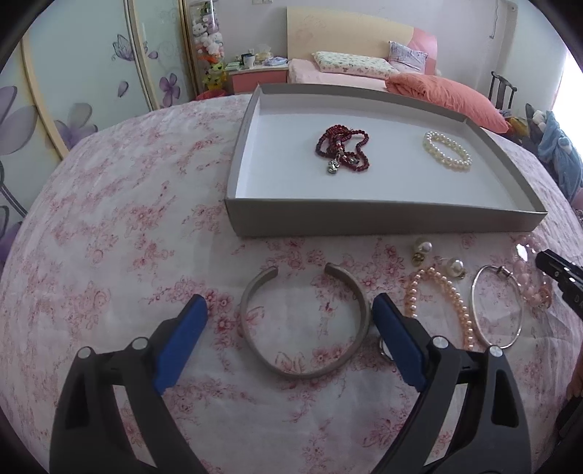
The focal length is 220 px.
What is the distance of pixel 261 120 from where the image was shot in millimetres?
231

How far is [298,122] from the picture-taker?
8.95 inches

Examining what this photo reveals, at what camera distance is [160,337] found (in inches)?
2.88

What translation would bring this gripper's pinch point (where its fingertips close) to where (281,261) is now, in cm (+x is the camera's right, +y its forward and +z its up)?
(-0.6, 0.3, 2.1)

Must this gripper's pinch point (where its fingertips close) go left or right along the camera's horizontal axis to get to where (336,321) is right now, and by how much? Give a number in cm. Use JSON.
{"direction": "right", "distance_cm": 2.5}

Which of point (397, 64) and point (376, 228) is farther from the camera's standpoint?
point (397, 64)

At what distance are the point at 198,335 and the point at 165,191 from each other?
0.429ft

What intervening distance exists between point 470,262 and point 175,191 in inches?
9.66

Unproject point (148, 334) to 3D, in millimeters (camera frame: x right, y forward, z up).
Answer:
(-84, 104, -57)

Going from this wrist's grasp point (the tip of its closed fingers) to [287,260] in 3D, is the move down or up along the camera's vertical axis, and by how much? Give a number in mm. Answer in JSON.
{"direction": "up", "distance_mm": 22}

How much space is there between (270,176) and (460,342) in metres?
0.18

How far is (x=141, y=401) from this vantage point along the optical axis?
0.136 ft

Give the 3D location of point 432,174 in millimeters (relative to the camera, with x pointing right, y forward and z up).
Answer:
(140, 184, 63)

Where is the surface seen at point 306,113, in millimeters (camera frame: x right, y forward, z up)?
(19, 240, 149)

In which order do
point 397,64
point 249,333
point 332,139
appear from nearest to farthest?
1. point 249,333
2. point 332,139
3. point 397,64

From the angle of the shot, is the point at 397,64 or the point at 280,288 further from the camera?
the point at 397,64

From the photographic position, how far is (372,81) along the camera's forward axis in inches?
48.20

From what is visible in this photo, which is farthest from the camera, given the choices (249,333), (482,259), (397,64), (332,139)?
(397,64)

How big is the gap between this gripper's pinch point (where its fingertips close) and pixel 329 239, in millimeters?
44

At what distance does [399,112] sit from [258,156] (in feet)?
0.70

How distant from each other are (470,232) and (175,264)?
226mm

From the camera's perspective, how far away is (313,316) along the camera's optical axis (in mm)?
114

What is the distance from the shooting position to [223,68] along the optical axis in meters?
1.42

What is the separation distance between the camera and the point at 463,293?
0.384ft

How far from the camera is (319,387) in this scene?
9.3 centimetres

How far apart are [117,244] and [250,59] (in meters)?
1.93

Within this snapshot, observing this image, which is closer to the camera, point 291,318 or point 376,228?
point 291,318
